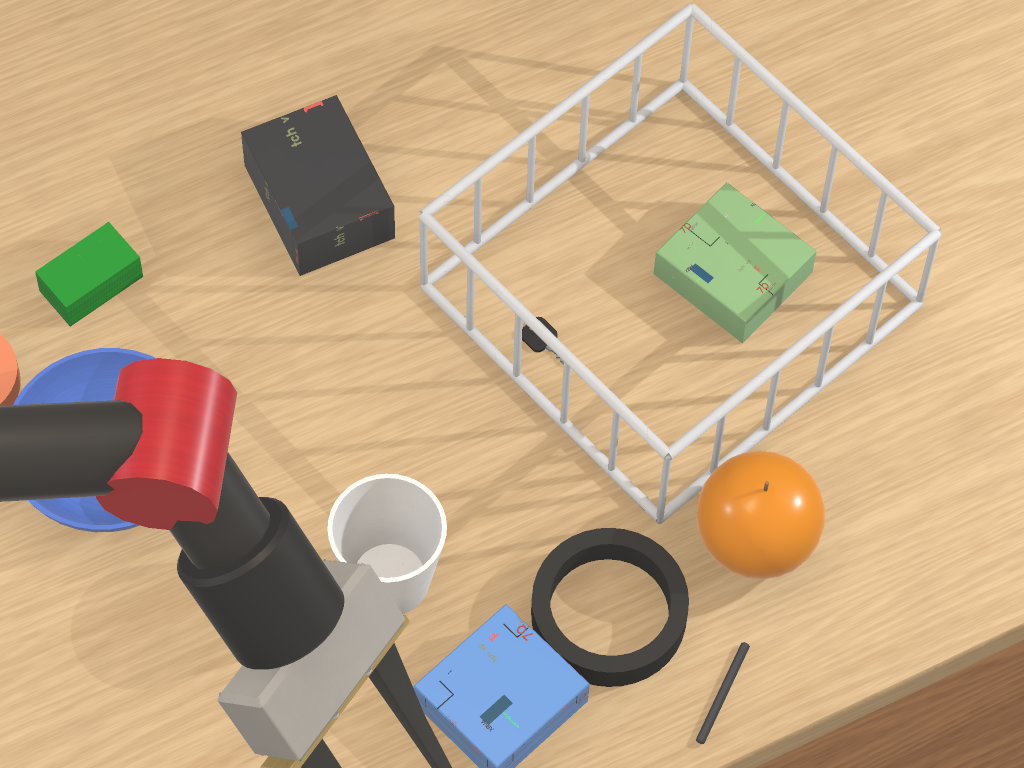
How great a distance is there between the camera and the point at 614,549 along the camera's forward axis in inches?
84.88

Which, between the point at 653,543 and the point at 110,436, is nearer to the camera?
the point at 110,436

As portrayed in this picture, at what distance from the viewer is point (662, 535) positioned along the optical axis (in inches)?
85.77

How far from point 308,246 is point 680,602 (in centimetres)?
34.4

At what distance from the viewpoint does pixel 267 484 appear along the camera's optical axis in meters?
2.190

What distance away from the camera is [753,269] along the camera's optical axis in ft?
7.323

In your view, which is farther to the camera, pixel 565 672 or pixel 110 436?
pixel 565 672

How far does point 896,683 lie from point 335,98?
0.539m

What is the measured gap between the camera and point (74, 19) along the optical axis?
2.348m

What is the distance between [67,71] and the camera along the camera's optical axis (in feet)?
7.641

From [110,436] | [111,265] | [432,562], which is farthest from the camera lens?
[111,265]

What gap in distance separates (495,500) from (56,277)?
32.4cm

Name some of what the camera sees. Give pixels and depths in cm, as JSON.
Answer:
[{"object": "box", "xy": [734, 262], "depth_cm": 223.4}]

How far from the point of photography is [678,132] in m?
2.315

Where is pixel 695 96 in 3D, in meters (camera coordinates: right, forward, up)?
(0.125, 2.319, 0.196)

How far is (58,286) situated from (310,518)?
229mm

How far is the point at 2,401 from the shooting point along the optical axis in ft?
7.195

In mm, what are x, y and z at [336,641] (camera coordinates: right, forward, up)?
(-98, 1899, -144)
